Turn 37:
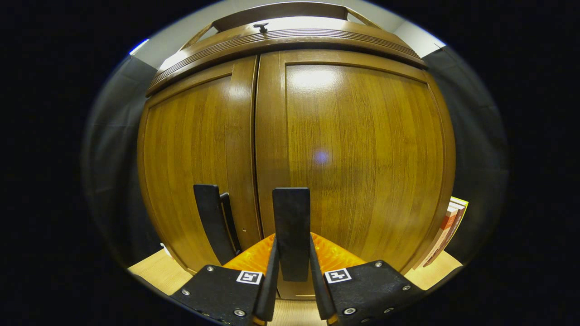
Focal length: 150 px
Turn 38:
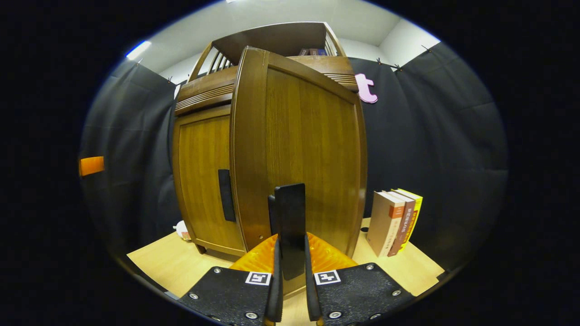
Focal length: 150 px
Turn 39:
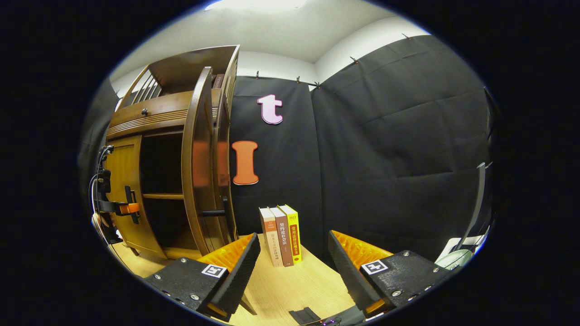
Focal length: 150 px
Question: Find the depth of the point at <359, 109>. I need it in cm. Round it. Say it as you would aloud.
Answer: Eighty-one centimetres

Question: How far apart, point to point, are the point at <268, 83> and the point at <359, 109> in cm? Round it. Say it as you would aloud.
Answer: Eighty-three centimetres

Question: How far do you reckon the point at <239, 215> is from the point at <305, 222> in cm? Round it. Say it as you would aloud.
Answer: Fifty centimetres

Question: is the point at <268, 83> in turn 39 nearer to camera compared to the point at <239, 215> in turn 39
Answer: No

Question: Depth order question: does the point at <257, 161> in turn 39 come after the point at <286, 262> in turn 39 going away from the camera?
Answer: Yes

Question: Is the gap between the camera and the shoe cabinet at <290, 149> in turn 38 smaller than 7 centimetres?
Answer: No

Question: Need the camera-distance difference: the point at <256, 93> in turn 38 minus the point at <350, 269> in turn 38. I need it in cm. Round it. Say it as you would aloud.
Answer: Eight centimetres

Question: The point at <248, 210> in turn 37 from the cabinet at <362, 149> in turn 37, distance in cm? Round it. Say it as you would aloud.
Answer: Fifteen centimetres

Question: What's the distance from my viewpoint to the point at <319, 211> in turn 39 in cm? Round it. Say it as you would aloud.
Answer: One hundred eight centimetres

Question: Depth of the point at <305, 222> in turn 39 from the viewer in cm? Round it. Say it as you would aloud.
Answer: One hundred three centimetres

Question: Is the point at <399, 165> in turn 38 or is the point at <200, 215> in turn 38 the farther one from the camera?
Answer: The point at <399, 165> in turn 38

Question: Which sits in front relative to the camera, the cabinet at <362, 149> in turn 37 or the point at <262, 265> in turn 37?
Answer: The point at <262, 265> in turn 37

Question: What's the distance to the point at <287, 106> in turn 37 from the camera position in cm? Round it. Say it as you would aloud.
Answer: Fifteen centimetres

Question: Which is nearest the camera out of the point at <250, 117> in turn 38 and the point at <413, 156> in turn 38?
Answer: The point at <250, 117> in turn 38

